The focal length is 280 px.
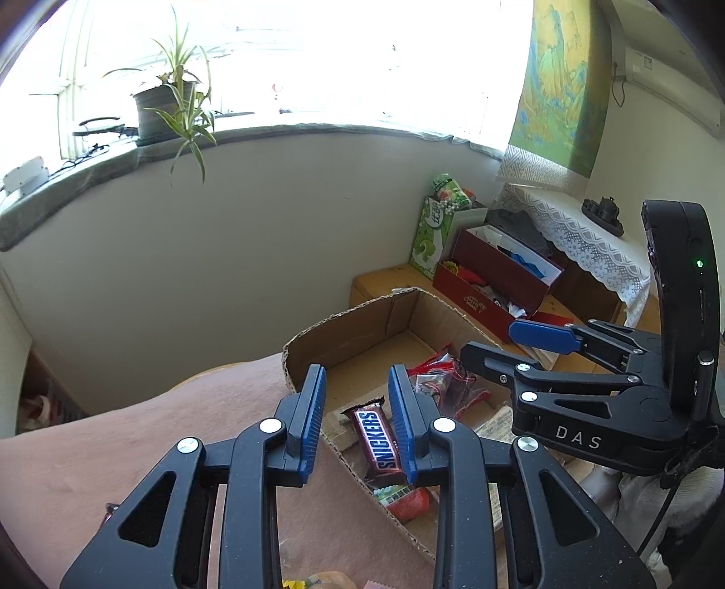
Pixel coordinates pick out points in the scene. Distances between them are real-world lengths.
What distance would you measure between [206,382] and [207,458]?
215 mm

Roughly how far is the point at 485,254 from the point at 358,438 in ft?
2.18

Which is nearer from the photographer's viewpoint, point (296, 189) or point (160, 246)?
point (160, 246)

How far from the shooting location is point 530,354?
646mm

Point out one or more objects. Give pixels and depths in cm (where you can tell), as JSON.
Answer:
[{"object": "pink cloth", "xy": [113, 430]}, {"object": "small red-green packet", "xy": [405, 499], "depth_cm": 16.3}, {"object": "open cardboard box", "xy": [363, 324], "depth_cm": 27.3}]

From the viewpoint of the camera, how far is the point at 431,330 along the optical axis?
0.30 m

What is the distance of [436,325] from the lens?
0.957ft

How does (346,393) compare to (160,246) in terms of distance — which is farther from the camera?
(160,246)

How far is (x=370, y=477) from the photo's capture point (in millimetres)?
178

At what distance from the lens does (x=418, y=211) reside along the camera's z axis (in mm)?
806

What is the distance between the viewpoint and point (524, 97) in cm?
66.0

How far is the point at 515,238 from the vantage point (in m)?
0.78

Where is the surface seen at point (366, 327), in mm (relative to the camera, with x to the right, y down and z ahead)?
(9, 27, 280)

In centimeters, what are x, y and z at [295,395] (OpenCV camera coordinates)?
(-2.3, 3.5, 9.8)

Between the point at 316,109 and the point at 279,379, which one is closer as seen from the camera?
the point at 279,379

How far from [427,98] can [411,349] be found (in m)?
1.70

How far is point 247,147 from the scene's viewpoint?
45.1 centimetres

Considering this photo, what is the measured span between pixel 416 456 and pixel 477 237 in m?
0.76
